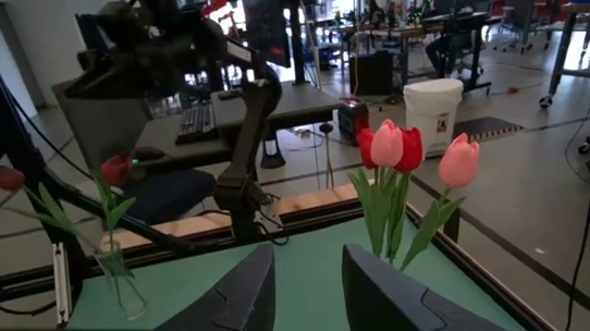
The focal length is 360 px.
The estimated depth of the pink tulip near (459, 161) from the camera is 31.7 centimetres.
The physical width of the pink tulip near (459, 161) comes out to 3.2 centimetres.
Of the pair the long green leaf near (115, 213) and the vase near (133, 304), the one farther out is the vase.
